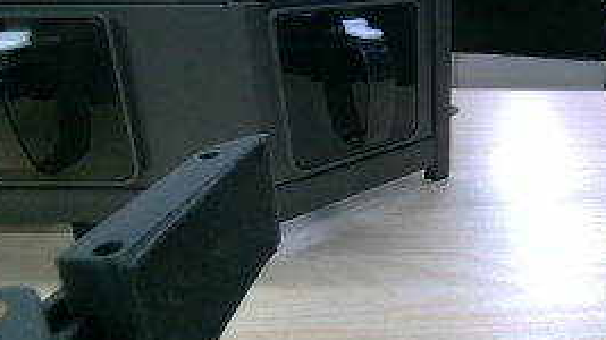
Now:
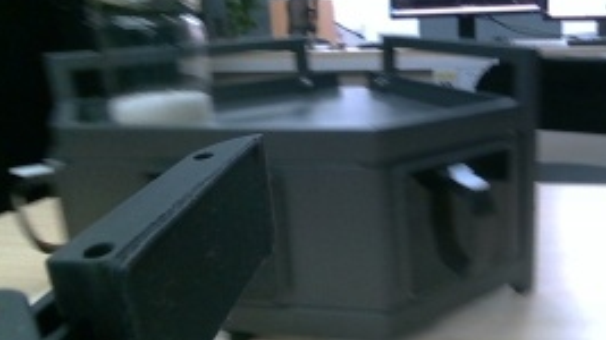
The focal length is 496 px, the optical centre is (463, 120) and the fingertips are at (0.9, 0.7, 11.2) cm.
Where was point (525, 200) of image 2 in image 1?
[436, 74]
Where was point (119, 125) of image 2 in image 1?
out of view
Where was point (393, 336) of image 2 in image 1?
[280, 219]
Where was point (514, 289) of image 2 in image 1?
[427, 176]
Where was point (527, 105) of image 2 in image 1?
out of view
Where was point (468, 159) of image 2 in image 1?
[367, 13]
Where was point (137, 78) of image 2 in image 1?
out of view
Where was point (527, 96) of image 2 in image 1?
out of view
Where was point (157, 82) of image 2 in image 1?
out of view
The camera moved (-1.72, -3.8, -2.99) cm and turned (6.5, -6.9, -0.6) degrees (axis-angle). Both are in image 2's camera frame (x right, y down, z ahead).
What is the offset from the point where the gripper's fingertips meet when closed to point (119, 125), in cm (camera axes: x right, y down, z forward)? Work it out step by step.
Match in image 1: out of view, so can't triangulate
Estimated depth ≈ 23.1 cm
Right of the camera ≈ -16.2 cm
Down from the camera ≈ 0.3 cm
Offset = (right, down, depth) - fingertips = (-16.2, 0.3, 23.1) - (0.9, 0.7, 11.2) = (-17.1, -0.4, 11.9) cm
If I closed now, would that point be between the fingertips? no
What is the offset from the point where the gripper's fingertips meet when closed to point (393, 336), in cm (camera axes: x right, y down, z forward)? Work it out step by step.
Match in image 1: (280, 219)
Lens distortion: small
With the camera's turn undone = (280, 219) rotated by (-6.5, 6.9, 0.6) degrees = (340, 273)
Parallax in y = 273 - 336 = -63 px
Pixels from centre = 273 - 120 = 153 px
Depth = (focal length × move down - pixels from centre × move ahead) / parallax = (496 × (-3.8) - 153 × (-2.99)) / (-63) = (-1884.8 - (-457.47)) / (-63) = -1427.33 / (-63) = 22.7 cm
Right of the camera = (x - centre x) × depth / focal length = (393 - 463) × 22.7 / 496 = -3.2 cm
Down from the camera = (y - centre y) × depth / focal length = (336 - 120) × 22.7 / 496 = 9.9 cm
Offset = (right, down, depth) - fingertips = (-3.2, 9.9, 22.7) - (0.9, 0.7, 11.2) = (-4.1, 9.2, 11.5) cm
If I closed now, would that point be between the fingertips? no
